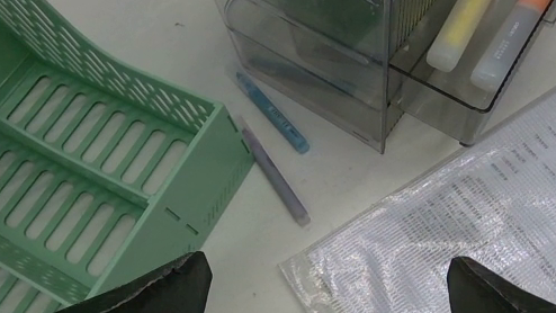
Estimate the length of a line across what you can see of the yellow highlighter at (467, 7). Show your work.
Real size ≈ 2.2 cm
Edge pixels: (457, 1), (481, 15)
Apparent size = √((481 − 457)² + (15 − 1)²) = 28 px
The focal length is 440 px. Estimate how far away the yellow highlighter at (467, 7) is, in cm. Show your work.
Depth = focal length × real size / apparent size = 440 × 2.2 / 28 = 34.6 cm
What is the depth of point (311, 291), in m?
0.346
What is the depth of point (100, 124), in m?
0.407
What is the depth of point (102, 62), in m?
0.341
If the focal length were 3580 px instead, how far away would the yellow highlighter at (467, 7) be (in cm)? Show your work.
Depth = focal length × real size / apparent size = 3580 × 2.2 / 28 = 281.3 cm
